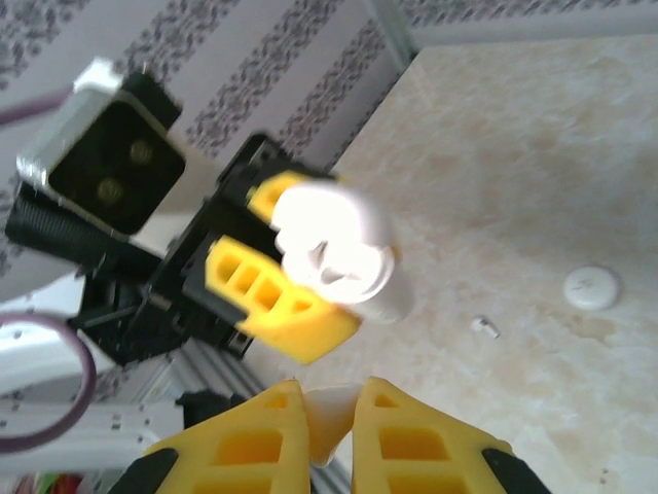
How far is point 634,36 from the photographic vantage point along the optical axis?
1.853 ft

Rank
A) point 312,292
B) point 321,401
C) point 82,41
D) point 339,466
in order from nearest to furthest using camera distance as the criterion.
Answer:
point 321,401 < point 312,292 < point 339,466 < point 82,41

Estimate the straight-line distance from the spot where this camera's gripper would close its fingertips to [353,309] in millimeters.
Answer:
39

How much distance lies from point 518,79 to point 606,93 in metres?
0.138

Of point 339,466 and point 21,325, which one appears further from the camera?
point 339,466

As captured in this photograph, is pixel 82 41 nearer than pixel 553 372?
No

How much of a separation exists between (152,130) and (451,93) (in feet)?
2.225

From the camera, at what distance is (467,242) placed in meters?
0.542

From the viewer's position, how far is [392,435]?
0.231 ft

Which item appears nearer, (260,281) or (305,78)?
(260,281)

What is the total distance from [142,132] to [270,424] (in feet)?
0.392

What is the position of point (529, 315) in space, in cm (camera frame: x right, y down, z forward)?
(22.4, 7.1, 44.8)

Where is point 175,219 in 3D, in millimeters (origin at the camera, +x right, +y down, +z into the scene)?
(-72, -15, 188)

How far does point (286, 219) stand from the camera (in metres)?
0.132

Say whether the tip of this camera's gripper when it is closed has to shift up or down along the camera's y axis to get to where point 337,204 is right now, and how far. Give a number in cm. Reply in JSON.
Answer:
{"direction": "up", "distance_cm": 4.9}

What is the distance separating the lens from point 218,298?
0.489 ft

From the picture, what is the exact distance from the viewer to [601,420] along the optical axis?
0.367 meters

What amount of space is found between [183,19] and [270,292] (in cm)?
62.7

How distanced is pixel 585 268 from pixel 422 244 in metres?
0.210

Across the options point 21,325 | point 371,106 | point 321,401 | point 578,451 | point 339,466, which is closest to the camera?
point 321,401

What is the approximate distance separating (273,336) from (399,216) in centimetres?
51.8

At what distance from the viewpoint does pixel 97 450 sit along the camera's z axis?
381 millimetres

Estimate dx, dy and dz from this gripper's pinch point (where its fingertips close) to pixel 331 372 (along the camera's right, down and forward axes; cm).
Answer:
(0.3, 13.0, 46.1)

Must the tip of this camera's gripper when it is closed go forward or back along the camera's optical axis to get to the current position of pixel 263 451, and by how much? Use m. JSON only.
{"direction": "back", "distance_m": 0.021}

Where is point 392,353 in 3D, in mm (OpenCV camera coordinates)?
(81, 131, 518)

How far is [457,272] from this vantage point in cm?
52.7

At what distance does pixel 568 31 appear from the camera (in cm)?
62.9
